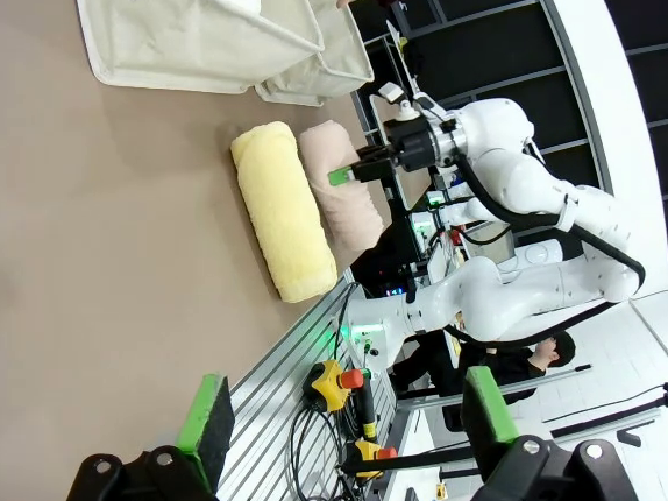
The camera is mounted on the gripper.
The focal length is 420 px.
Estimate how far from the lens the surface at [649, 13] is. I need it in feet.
around 10.8 ft
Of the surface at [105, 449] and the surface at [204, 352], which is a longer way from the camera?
the surface at [204, 352]
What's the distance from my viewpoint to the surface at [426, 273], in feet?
around 6.7 ft
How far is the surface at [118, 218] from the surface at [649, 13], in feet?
around 18.2 ft
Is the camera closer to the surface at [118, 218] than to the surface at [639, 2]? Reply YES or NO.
YES
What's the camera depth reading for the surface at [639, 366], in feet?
around 10.0 ft
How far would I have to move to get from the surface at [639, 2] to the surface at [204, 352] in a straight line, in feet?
around 18.1 ft
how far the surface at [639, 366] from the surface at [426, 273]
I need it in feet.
around 8.9 ft
